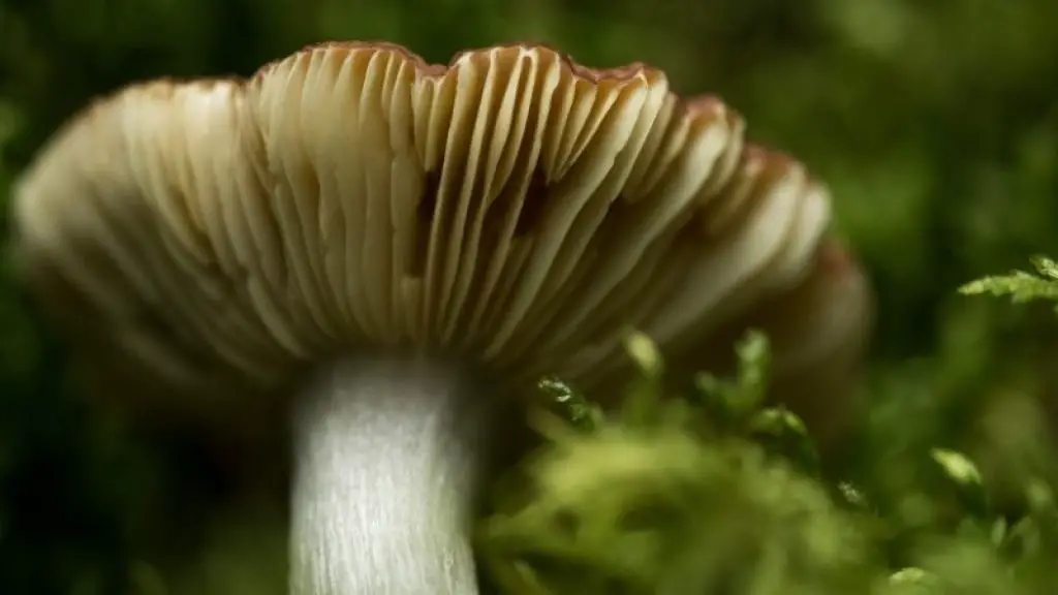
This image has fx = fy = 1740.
how long is the mushroom cap actually, not in the image
(a) 0.107 meters (b) 0.059 meters (c) 0.033 meters
=> b
How wide is the mushroom stem at (386, 478), for grasping purposes? Give it in meters.
=> 0.014 meters
Can you tell how far the mushroom stem at (386, 478) is from the camera?
(a) 0.468 meters (b) 0.201 meters (c) 0.132 meters (d) 0.306 meters
=> c
distance from the mushroom stem at (386, 478) to the mushroom cap at (407, 214)? Give it in meters.
=> 0.021 meters
